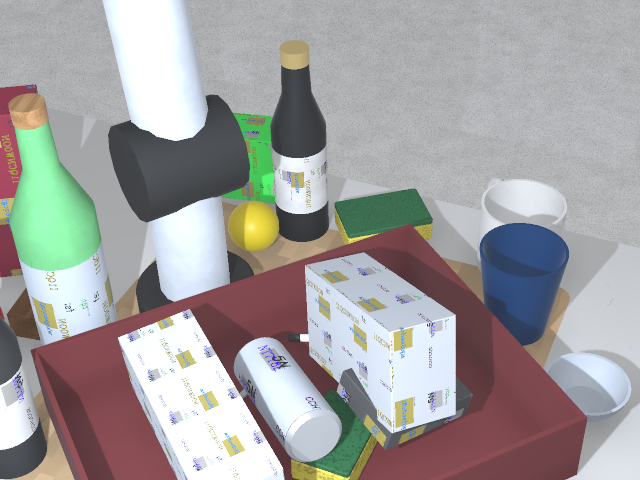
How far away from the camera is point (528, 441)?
0.89 metres

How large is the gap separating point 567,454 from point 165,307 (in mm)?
393

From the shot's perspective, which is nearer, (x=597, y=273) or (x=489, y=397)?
(x=489, y=397)

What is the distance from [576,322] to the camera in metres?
1.10

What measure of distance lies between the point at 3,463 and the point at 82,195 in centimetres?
24.7

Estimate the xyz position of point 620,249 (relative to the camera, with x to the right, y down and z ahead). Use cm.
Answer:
(33.3, 1.1, 119.4)

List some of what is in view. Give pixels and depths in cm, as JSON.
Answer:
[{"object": "bowl", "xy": [591, 383], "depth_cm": 103.0}, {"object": "bottle", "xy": [56, 233], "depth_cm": 93.6}]

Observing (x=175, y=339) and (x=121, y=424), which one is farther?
(x=121, y=424)

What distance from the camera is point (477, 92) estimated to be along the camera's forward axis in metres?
2.99

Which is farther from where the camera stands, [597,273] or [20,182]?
[597,273]

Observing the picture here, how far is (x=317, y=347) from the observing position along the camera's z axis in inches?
40.64

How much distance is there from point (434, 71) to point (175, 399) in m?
2.31

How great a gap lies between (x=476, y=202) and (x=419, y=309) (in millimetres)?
1709

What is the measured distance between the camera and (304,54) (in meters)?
1.09

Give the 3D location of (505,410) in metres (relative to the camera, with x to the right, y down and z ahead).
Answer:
(0.174, 0.160, 1.010)

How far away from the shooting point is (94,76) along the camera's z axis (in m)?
3.11

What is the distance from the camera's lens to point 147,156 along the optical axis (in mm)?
961

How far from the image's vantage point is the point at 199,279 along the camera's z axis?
3.512ft
